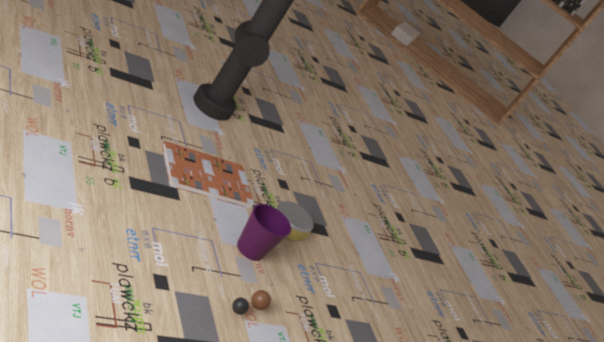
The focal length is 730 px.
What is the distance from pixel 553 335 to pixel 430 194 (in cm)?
47.7

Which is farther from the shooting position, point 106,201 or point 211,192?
point 211,192

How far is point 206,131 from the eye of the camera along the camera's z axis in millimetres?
1582

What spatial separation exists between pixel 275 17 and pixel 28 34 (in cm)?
49.8

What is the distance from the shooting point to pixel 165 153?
4.670 feet

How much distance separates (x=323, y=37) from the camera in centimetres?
247.5

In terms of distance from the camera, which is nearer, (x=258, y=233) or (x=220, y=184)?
(x=258, y=233)

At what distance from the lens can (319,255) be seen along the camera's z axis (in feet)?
4.793

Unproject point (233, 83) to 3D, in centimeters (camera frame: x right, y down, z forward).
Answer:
(-15.0, -19.3, 160.9)

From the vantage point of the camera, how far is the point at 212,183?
1.420 metres

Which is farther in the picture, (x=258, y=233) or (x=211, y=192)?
(x=211, y=192)

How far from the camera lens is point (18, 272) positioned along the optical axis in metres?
1.015

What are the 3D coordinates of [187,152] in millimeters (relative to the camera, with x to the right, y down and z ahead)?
(-227, -37, 1455)

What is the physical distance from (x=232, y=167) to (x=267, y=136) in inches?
9.06

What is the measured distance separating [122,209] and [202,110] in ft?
1.462

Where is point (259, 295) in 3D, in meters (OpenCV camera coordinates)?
(-0.070, 0.206, 1.217)

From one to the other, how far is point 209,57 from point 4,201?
2.824 feet

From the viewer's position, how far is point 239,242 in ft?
4.357

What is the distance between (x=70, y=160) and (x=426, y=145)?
4.156 ft

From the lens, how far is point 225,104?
1.644m

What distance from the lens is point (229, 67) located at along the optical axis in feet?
5.228
